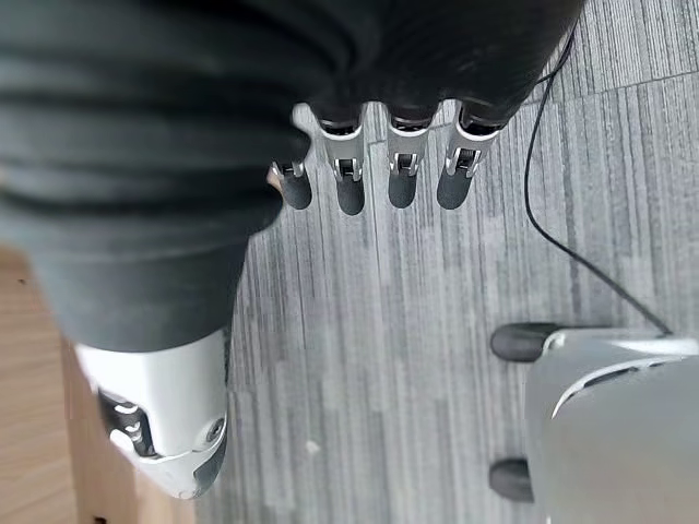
Q: How far off is the surface at (299, 424) from whoever took this picture? Answer in a sentence.
A: The estimated depth of the surface at (299, 424) from the camera is 72.3 cm.
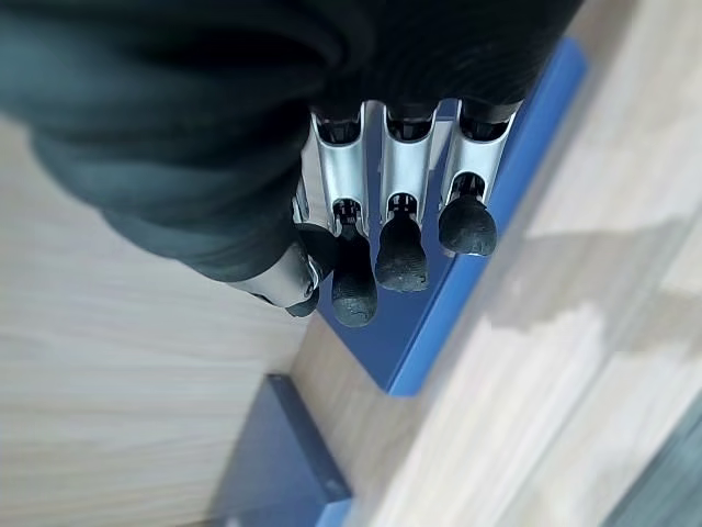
Q: How far off is the surface at (440, 351) from whoever took this picture? Answer in a sentence.
A: The estimated depth of the surface at (440, 351) from the camera is 33.7 cm.
